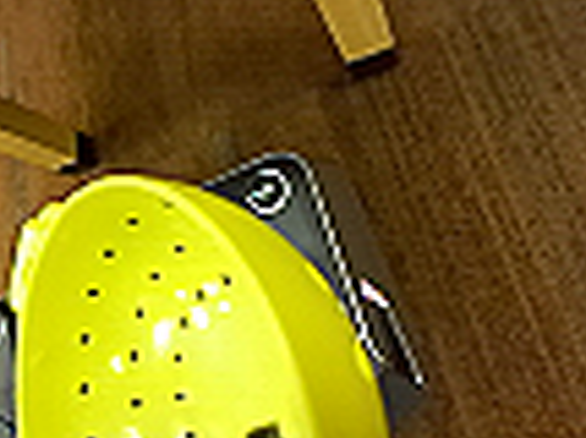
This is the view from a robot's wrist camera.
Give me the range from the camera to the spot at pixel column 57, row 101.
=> Its depth is about 119.1 centimeters.
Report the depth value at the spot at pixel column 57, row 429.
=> Looks like 17.6 centimeters.
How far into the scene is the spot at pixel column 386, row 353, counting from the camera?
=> 57.4 centimeters, roughly.
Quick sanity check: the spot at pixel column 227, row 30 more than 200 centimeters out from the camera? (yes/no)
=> no
